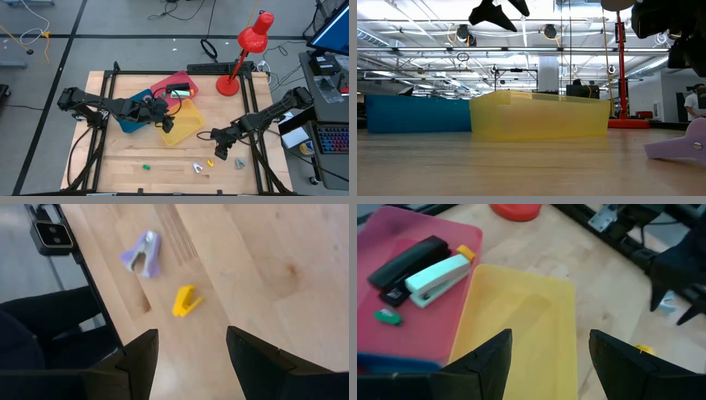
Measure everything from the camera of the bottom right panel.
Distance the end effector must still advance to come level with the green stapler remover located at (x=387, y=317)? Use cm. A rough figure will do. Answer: 16 centimeters
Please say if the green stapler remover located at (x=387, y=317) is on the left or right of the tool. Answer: left
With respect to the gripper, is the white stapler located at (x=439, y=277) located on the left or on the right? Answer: left
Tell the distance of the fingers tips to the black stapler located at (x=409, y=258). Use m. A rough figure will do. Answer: 0.31 meters
